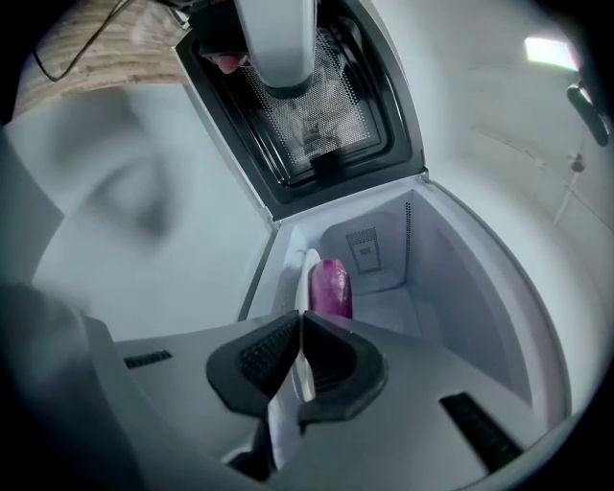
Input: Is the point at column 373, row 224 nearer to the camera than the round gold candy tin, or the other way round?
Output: This image doesn't seem to have a round gold candy tin in it.
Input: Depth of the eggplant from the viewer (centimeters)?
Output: Maybe 14.9 centimetres.
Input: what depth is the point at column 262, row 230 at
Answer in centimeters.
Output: I'd say 22.9 centimetres.
